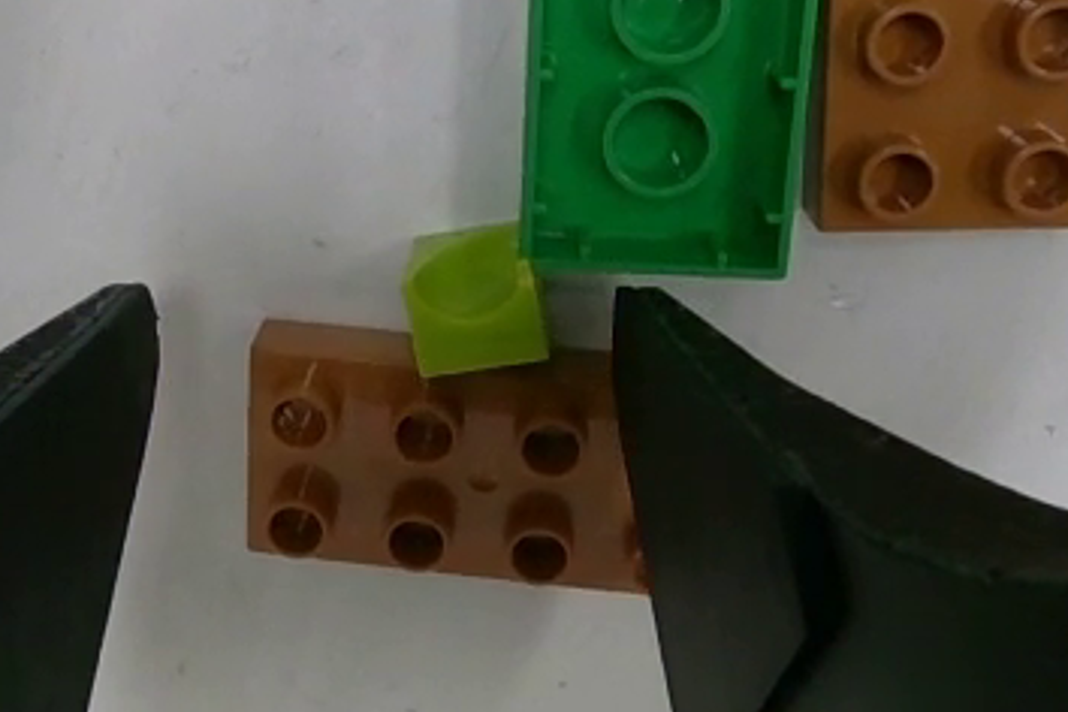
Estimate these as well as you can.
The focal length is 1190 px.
**Question:** How wide must the gripper open to fit around the tiny yellow-green brick?
**Answer:** approx. 1.6cm

**Question:** Along the viewing direction, how far away is the tiny yellow-green brick?
**Answer:** approx. 14.4cm

